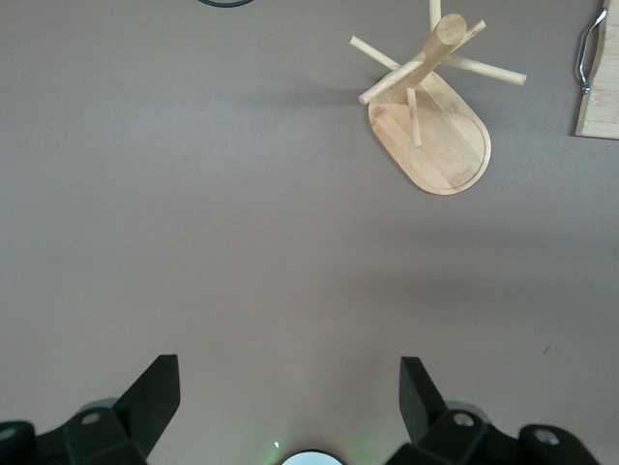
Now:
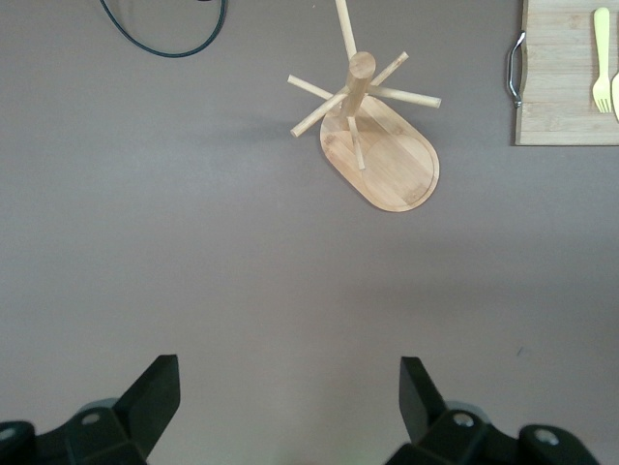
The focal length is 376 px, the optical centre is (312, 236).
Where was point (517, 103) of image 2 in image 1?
[585, 89]
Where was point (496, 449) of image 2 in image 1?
on the gripper
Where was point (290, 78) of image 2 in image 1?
[353, 40]
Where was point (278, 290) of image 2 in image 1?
[307, 263]
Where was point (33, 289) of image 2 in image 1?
[59, 238]
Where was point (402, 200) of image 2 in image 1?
[447, 182]
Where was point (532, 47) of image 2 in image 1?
[612, 28]
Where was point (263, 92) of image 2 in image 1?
[313, 54]
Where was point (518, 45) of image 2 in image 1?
[597, 24]
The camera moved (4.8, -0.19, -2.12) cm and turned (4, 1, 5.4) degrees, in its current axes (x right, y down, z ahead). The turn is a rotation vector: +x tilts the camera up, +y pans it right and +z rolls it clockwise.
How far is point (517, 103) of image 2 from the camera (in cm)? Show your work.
In image 1: (585, 89)
Lens distortion: small
With the camera's turn undone = (585, 89) rotated by (-4, -1, -5.4) degrees = (555, 96)
Parallax in x = 555 - 517 = 38 px
Pixels from centre = 555 - 312 = 243 px
Depth = (focal length · move right - pixels from centre · move ahead) / parallax = (376 · 4.8 - 243 · (-2.12)) / 38 = (1804.8 - (-515.16)) / 38 = 2319.96 / 38 = 61.1 cm
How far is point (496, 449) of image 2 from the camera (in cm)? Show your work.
In image 1: it moves with the camera, so can't triangulate
Depth by eye ≈ 10.0 cm
